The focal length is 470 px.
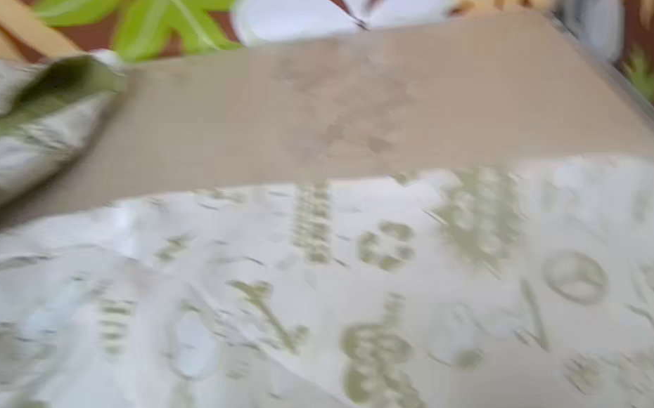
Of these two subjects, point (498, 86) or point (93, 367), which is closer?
point (93, 367)

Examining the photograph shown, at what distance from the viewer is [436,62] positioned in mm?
372

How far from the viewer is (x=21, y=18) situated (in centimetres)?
47.5

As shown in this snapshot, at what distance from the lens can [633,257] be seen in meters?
0.213

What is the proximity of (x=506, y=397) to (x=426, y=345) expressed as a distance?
41mm

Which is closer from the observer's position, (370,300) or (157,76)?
(370,300)

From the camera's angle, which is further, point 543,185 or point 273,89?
point 273,89

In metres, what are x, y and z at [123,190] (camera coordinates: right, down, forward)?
(-0.116, -0.008, 0.326)

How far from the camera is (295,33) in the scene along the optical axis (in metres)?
0.441

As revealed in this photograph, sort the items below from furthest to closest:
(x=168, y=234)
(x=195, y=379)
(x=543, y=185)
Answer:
(x=168, y=234)
(x=543, y=185)
(x=195, y=379)

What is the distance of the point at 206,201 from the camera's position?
30.4 centimetres

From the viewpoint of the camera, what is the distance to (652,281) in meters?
0.202

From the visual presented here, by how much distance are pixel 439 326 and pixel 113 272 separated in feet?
0.544

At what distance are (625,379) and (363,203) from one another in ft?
0.522

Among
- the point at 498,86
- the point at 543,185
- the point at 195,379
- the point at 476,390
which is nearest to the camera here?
the point at 476,390

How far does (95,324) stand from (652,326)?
0.248 m

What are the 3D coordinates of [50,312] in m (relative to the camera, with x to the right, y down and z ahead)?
(-0.119, 0.045, 0.256)

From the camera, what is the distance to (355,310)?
23.2 cm

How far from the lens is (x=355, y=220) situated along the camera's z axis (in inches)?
10.64

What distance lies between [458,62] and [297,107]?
0.433ft

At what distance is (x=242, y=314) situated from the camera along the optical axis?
0.799 ft

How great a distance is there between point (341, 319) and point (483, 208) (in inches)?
3.84

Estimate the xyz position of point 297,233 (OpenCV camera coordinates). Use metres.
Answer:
(-0.013, 0.015, 0.273)
